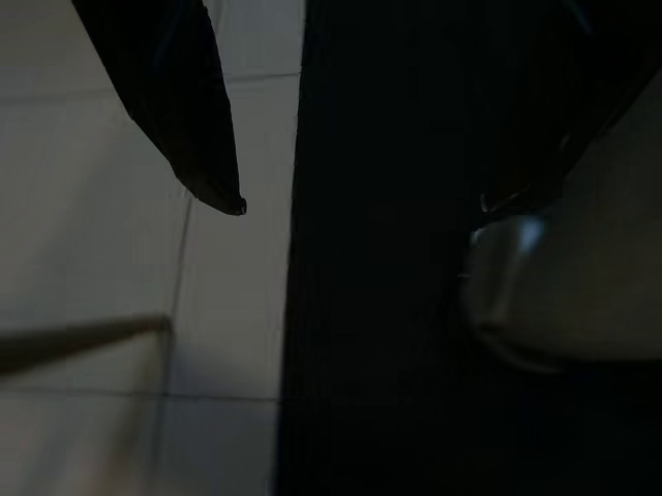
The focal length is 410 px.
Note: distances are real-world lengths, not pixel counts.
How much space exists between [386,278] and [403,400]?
16.8cm

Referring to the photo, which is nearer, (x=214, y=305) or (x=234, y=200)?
(x=234, y=200)

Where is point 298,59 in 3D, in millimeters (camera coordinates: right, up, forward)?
(-59, 350, 727)

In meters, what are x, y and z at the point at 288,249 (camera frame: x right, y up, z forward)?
(-0.066, 0.009, 0.631)

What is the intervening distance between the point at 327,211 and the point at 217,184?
0.54 metres

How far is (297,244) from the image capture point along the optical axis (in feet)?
2.07

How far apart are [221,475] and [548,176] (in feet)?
1.98

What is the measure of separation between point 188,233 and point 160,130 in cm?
61.2

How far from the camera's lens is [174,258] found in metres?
0.66

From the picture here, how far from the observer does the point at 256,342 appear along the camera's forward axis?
60.1cm

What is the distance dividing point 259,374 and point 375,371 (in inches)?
6.57

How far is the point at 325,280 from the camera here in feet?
2.00

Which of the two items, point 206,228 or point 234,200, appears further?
point 206,228

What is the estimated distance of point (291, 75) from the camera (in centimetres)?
72.1

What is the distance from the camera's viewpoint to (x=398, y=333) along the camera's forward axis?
1.870 ft

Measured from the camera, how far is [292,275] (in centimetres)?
61.8

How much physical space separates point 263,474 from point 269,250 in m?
0.32

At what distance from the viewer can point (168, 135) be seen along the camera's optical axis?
0.08 m

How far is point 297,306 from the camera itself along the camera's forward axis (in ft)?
1.98

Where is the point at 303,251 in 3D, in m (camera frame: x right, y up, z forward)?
(-0.042, 0.006, 0.626)
